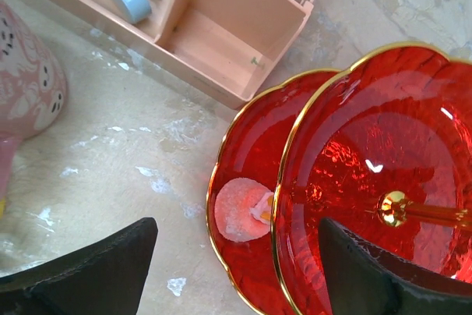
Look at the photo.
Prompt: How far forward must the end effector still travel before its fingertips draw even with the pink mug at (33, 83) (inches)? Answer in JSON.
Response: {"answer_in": 3.0}

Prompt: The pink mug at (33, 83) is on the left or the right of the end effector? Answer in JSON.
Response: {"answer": "left"}

